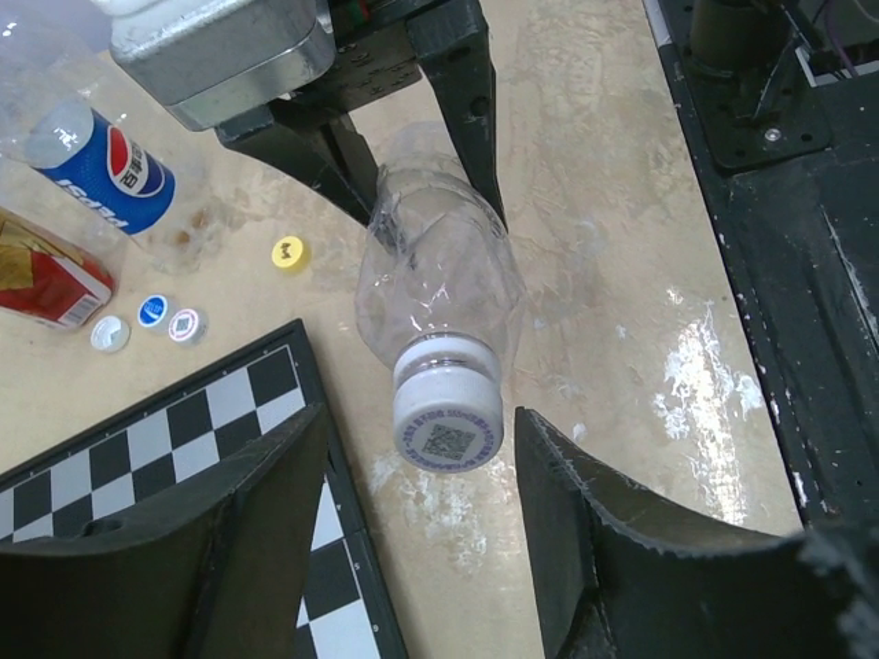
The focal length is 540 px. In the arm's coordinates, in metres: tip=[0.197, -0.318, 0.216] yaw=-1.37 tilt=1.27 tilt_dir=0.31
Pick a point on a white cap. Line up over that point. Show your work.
White cap: at (449, 404)
Where the gripper would land: (418, 422)
Offset right in the picture ≈ 0.013 m
Offset up in the picture ≈ 0.000 m
Picture right, in the arm's axes = (cos(yaw), sin(yaw)) = (cos(-1.37), sin(-1.37)) = (0.199, -0.980)
Picture up, in the arm's axes = (-sin(yaw), cos(yaw)) = (0.980, 0.199)
Move = offset right × picture right + offset up × picture up = 0.013 × (0.199, -0.980) + 0.000 × (0.980, 0.199) = (0.003, -0.013) m
Goal = tip + move = (0.197, -0.318) + (0.003, -0.013) = (0.200, -0.331) m
Length of the move = √(0.003² + (-0.013)²) = 0.013 m
Already lined up (within 0.02 m)? 0.013 < 0.02, so yes
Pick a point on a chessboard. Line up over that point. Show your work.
Chessboard: at (194, 424)
Where the gripper would land: (418, 422)
Offset right in the picture ≈ -0.238 m
Offset up in the picture ≈ 0.058 m
Picture right, in the arm's axes = (cos(yaw), sin(yaw)) = (cos(-1.37), sin(-1.37)) = (0.199, -0.980)
Picture up, in the arm's axes = (-sin(yaw), cos(yaw)) = (0.980, 0.199)
Move = offset right × picture right + offset up × picture up = -0.238 × (0.199, -0.980) + 0.058 × (0.980, 0.199) = (0.009, 0.245) m
Goal = tip + move = (0.197, -0.318) + (0.009, 0.245) = (0.206, -0.073) m
Length of the move = √(0.009² + 0.245²) = 0.245 m
Already lined up (within 0.02 m)? 0.245 ≥ 0.02, so no
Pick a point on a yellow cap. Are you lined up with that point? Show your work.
Yellow cap: at (291, 254)
Where the gripper would land: (418, 422)
Offset right in the picture ≈ -0.180 m
Offset up in the picture ≈ 0.194 m
Picture right, in the arm's axes = (cos(yaw), sin(yaw)) = (cos(-1.37), sin(-1.37)) = (0.199, -0.980)
Picture up, in the arm's axes = (-sin(yaw), cos(yaw)) = (0.980, 0.199)
Move = offset right × picture right + offset up × picture up = -0.180 × (0.199, -0.980) + 0.194 × (0.980, 0.199) = (0.154, 0.215) m
Goal = tip + move = (0.197, -0.318) + (0.154, 0.215) = (0.351, -0.103) m
Length of the move = √(0.154² + 0.215²) = 0.264 m
Lined up (within 0.02 m)? 0.264 ≥ 0.02, so no
